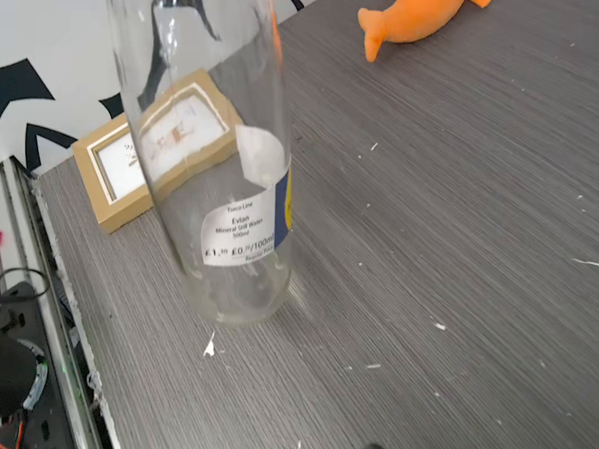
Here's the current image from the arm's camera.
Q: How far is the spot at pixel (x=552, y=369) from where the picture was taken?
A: Approximately 289 mm
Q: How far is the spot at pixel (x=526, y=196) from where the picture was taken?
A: Approximately 361 mm
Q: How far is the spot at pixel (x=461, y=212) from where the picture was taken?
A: Approximately 357 mm
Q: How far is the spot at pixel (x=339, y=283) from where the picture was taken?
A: Approximately 329 mm
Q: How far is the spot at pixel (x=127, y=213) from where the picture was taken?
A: Approximately 375 mm
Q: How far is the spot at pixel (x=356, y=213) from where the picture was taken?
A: Approximately 364 mm
